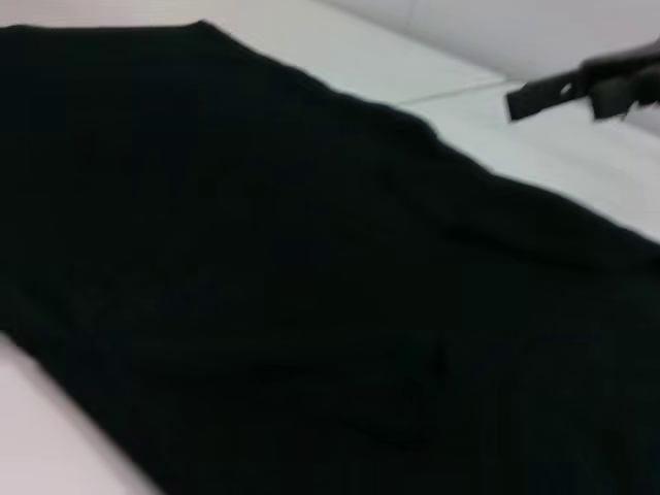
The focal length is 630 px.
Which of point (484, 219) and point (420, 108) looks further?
point (420, 108)

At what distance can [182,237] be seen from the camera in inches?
15.58

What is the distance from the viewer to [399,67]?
0.859 metres

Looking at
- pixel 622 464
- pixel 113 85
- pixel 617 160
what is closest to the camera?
pixel 622 464

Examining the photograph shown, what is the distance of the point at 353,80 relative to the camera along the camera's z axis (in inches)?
29.89

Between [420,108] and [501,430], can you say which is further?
[420,108]

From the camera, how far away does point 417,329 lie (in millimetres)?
362

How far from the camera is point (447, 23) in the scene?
1.030 m

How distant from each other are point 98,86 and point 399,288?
13.93 inches

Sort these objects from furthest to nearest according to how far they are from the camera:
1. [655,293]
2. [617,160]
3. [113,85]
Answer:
[617,160] > [113,85] > [655,293]

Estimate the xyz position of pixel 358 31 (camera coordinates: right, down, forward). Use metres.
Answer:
(0.055, -0.342, 0.980)

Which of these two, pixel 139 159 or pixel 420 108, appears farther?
pixel 420 108

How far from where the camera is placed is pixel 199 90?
2.021 feet

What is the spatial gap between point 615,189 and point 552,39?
1.305 feet

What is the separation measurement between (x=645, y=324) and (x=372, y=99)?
399mm

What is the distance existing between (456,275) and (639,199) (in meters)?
0.304

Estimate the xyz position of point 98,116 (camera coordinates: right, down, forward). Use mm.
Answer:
(-185, -111, 521)

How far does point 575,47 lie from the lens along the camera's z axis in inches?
36.18

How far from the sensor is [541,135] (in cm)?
73.4

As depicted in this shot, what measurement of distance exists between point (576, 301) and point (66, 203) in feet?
1.119

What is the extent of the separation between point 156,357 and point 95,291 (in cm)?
6.2

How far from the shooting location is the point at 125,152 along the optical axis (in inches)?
18.81

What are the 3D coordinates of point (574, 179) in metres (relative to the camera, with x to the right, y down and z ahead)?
(0.251, -0.071, 0.630)
